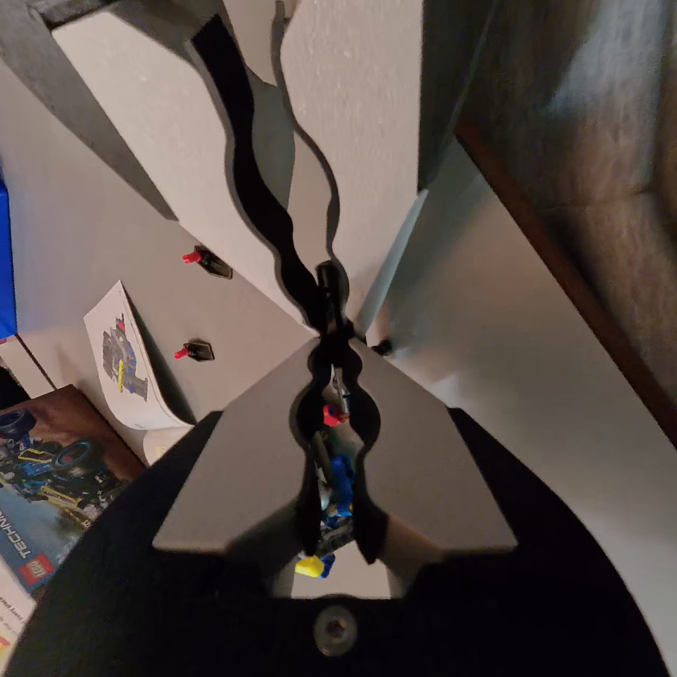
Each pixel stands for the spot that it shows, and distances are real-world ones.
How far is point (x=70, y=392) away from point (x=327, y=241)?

Around 48.4 cm

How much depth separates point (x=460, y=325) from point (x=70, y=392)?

Around 30.4 cm

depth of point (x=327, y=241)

Around 10.6 cm

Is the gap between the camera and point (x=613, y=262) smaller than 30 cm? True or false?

True

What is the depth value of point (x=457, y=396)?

Around 15.9 cm

